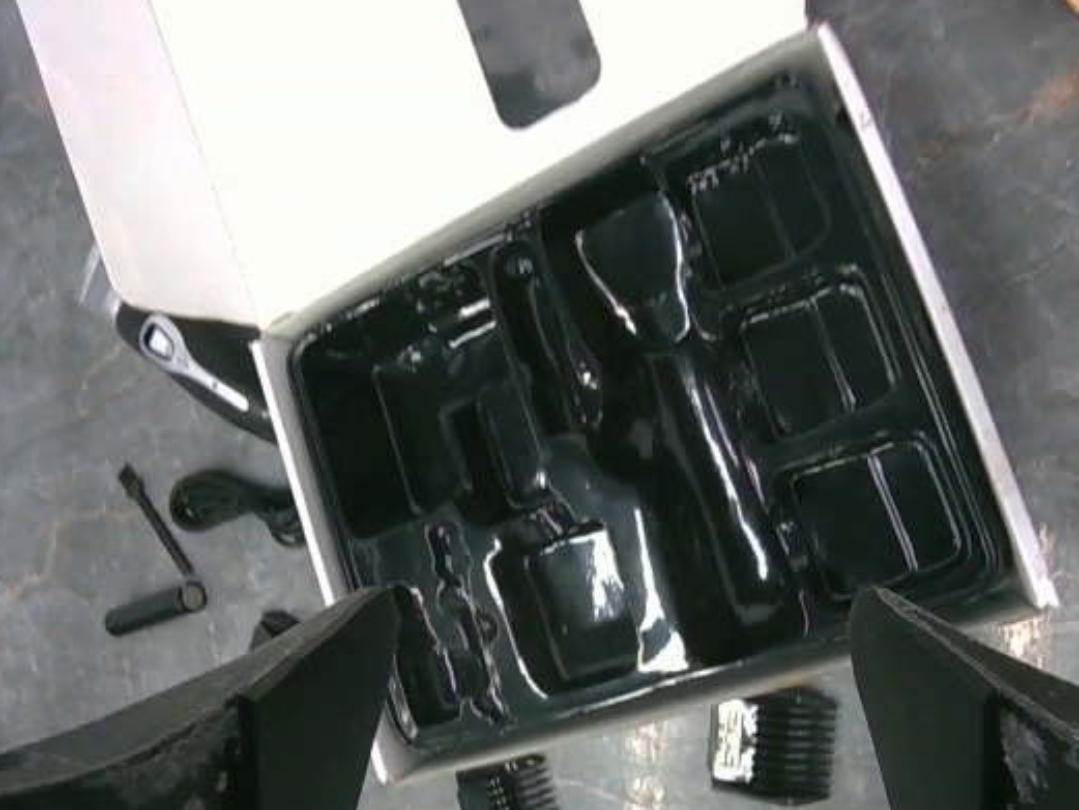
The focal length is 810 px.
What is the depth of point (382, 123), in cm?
32.7
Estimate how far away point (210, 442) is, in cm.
45.7
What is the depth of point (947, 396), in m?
0.266
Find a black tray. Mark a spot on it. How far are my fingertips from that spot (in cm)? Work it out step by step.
Where the fingertips would meet: pixel (621, 604), depth: about 14.9 cm
Black tray: pixel (620, 504), depth: about 31.0 cm
Forward = object depth - fingertip depth = 31.0 - 14.9 = 16.1 cm
Right of the fingertips: about -0.3 cm
Down from the fingertips: about -1.6 cm
Distance = sqrt(forward^2 + right^2 + down^2) = sqrt(16.1^2 + (-0.3)^2 + (-1.6)^2) = 16.2 cm
